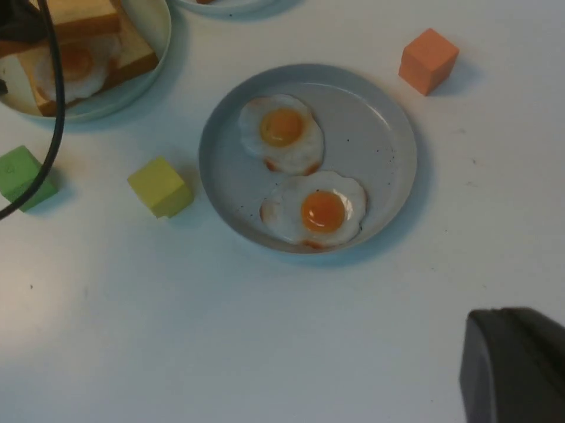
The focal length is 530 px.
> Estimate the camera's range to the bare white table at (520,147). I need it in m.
0.471 m.
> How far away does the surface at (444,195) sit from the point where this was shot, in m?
Looks like 0.455 m.
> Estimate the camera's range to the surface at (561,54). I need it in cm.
That's 50.9 cm.
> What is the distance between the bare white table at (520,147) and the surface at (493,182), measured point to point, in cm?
Estimated: 4.4 cm.
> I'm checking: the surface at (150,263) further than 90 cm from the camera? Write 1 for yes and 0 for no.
0
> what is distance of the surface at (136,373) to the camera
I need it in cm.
Somewhere near 40.7 cm.
